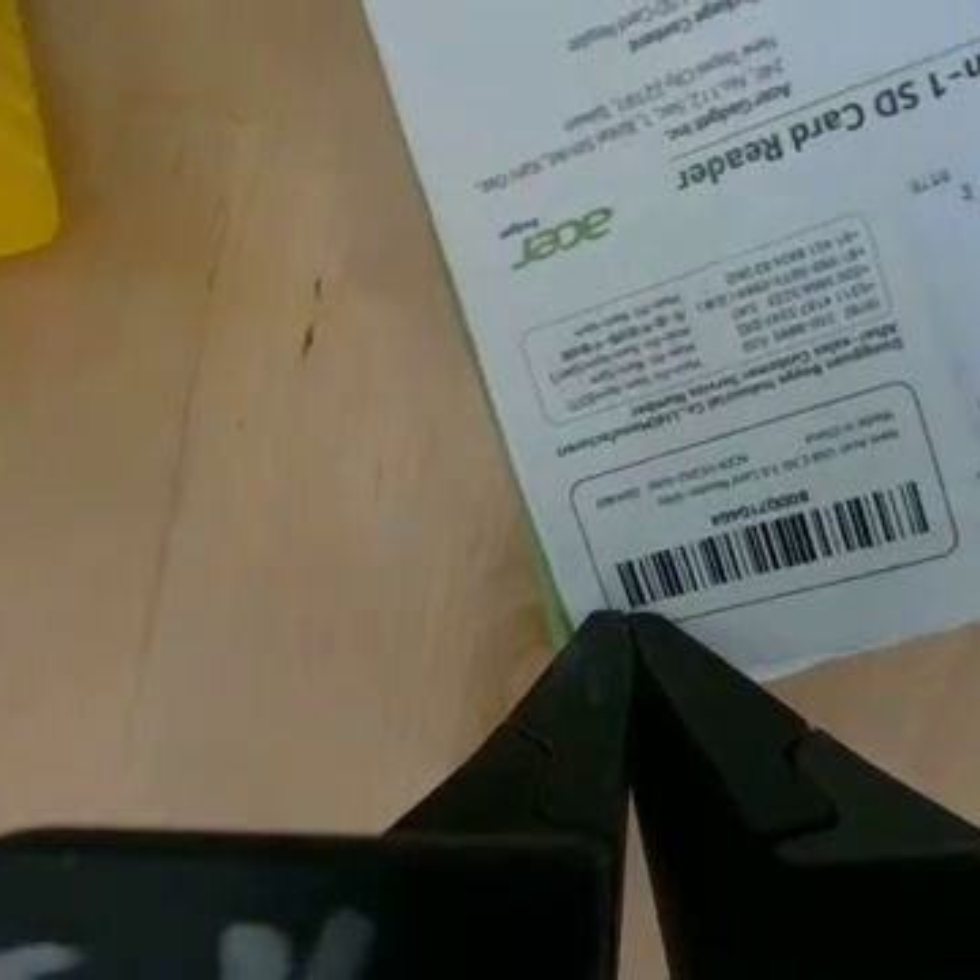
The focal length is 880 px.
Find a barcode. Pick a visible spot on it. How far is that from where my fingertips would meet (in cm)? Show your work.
Where the fingertips would meet: pixel (599, 653), depth: about 11.0 cm
Barcode: pixel (880, 518), depth: about 9.7 cm
Ahead = object depth - fingertip depth = 9.7 - 11.0 = -1.3 cm
Right of the fingertips: about 3.0 cm
Down from the fingertips: about -1.7 cm
Total distance = sqrt(ahead^2 + right^2 + down^2) = sqrt((-1.3)^2 + 3.0^2 + (-1.7)^2) = 3.7 cm
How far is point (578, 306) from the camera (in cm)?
10.0
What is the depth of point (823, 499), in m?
0.098
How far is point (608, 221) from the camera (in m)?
0.099
